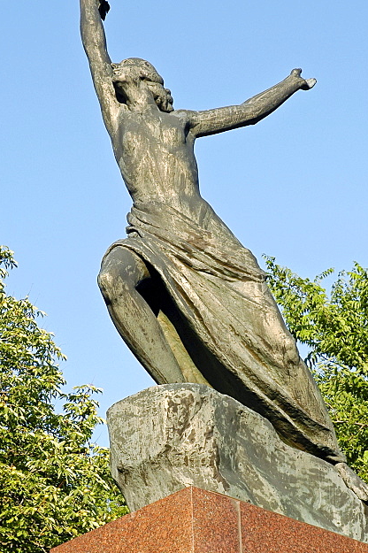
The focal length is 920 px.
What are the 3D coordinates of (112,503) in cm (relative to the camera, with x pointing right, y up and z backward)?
(-151, -477, -1915)

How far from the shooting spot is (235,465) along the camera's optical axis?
458cm

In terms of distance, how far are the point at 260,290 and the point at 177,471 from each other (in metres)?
1.49

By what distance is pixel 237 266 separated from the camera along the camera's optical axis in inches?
217

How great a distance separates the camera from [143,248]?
17.5 feet

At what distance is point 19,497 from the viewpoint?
558 inches

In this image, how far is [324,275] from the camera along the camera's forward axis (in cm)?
1918

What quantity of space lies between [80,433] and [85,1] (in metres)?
10.2

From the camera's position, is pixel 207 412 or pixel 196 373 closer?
pixel 207 412

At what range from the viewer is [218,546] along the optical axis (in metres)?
3.87

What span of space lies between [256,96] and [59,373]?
10.8 m

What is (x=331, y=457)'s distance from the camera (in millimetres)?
5419

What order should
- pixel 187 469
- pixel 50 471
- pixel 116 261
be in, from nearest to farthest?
pixel 187 469, pixel 116 261, pixel 50 471

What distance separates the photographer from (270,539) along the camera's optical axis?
4.12 meters

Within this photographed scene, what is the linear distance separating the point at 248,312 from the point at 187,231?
64cm

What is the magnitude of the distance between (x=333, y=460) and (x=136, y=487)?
1468 millimetres

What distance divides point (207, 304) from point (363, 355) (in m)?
12.5

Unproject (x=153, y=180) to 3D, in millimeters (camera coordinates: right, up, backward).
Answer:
(-193, 611, -5896)

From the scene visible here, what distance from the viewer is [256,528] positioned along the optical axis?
4.08m

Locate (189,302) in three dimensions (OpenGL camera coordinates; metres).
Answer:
(0.03, -0.15, -5.26)

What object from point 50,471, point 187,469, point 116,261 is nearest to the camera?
point 187,469

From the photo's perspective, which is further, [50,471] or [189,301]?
[50,471]
